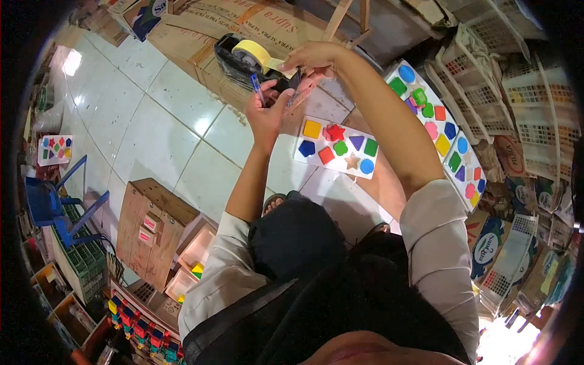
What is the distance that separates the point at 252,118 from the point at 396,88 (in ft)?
1.278

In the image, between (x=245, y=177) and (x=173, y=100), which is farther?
(x=173, y=100)

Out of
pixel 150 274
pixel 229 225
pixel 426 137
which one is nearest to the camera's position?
pixel 426 137

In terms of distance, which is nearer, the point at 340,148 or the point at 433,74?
the point at 433,74

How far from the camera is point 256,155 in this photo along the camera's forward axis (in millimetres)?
343

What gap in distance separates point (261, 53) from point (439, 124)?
1.729ft

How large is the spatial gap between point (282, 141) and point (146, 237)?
0.589m

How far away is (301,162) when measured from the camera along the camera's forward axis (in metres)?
0.641

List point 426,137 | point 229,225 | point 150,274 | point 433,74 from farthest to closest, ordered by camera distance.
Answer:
point 150,274 → point 433,74 → point 229,225 → point 426,137

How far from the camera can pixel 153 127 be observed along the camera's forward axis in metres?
0.562

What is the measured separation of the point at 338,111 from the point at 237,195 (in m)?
0.484

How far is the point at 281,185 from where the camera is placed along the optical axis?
2.191 feet

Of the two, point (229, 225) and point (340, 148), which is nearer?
point (229, 225)

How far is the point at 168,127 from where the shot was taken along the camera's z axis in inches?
22.56

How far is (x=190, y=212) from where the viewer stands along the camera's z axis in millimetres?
573

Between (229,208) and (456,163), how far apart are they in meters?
0.672

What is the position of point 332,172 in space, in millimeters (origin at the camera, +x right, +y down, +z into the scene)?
(115, -44, 660)

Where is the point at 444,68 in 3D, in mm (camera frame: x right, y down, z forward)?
(413, -334, 333)

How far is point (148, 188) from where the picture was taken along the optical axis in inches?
20.48

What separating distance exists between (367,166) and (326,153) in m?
0.169

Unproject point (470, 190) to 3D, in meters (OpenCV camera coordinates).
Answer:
(0.631, 0.021, 0.479)

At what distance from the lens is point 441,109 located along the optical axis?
0.427 m

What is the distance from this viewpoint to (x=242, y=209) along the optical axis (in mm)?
350
